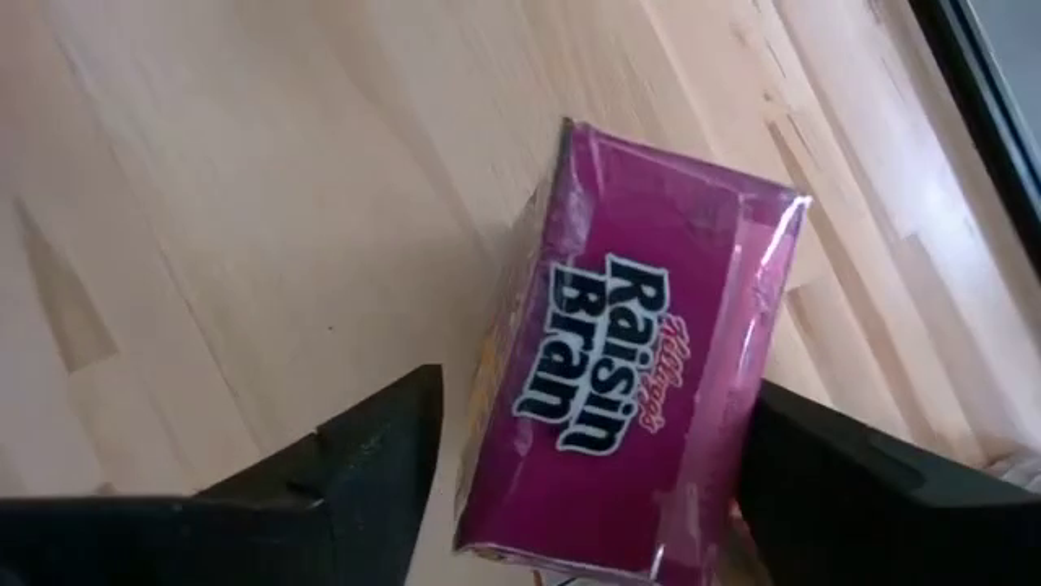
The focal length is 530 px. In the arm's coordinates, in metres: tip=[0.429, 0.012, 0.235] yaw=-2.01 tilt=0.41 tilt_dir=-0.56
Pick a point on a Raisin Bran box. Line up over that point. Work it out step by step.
Raisin Bran box: at (627, 383)
Spot straight below the gripper: (581, 383)
Gap right in the image ~ 0.004 m
Gap up in the image ~ 0.003 m
Image right, in the arm's axes = (cos(yaw), sin(yaw)) = (cos(-2.01), sin(-2.01)) = (-0.425, -0.905)
Image up, in the arm's axes = (-sin(yaw), cos(yaw)) = (0.905, -0.425)
Move = gap right * image right + gap up * image up = 0.004 * (-0.425, -0.905) + 0.003 * (0.905, -0.425) = (0.001, -0.005) m
New position = tip + move = (0.429, 0.012) + (0.001, -0.005) = (0.430, 0.007) m
Length of the move = sqrt(0.001**2 + (-0.005)**2) = 0.005 m
Lined up before the move (within 0.02 m)? 0.005 < 0.02, so yes
